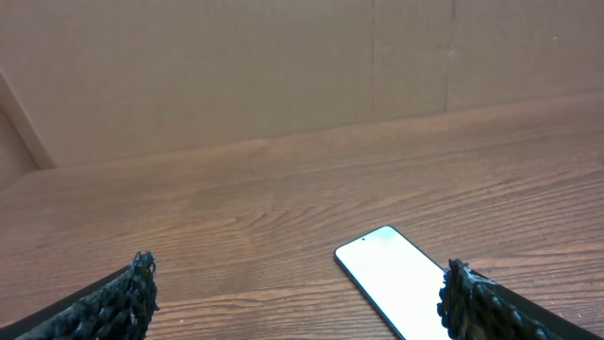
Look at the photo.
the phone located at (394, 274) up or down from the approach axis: down
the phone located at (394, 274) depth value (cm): 28.5
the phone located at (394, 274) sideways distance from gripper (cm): right: 8.6
